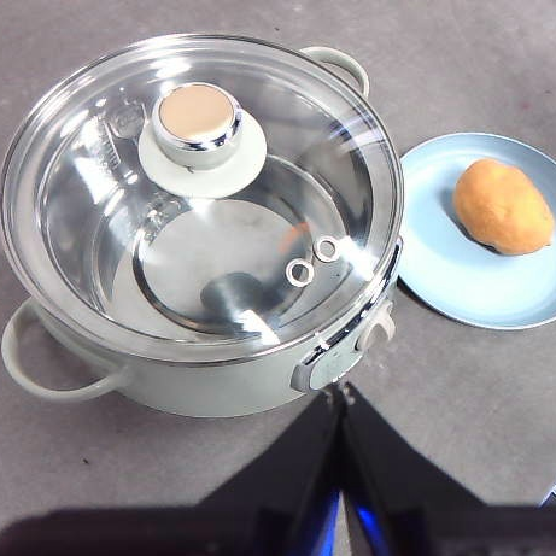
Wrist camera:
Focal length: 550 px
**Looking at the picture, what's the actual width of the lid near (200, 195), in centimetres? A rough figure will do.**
24 centimetres.

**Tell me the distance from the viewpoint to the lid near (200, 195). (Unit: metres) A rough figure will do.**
0.31 metres.

